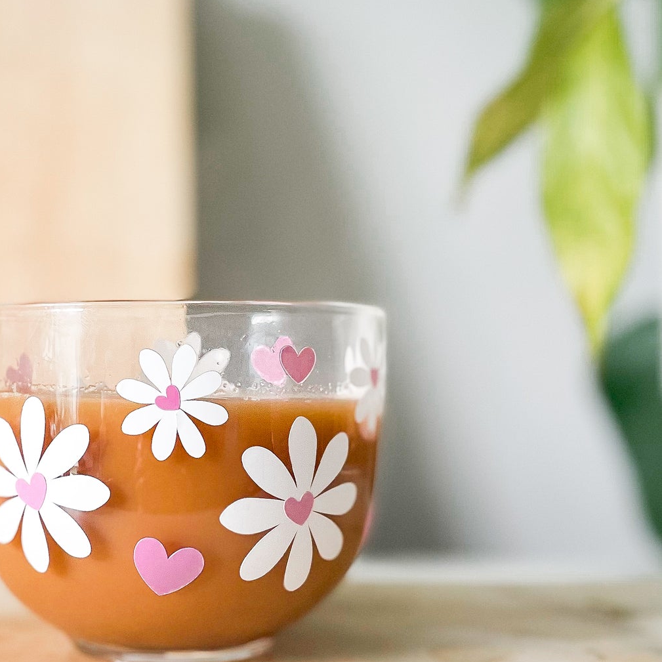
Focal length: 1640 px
**Assess if the mug rim at (185,302) is at a larger distance from the camera than the green plant leaf at (595,168). (Y/N)**
N

**Can you measure the mug base at (177,653) to the coffee at (182,517) (cm)?**
approx. 4.4 centimeters

**For this image, determine the depth of the glass mug at (161,464). Use cm.**
approx. 41.9 centimeters

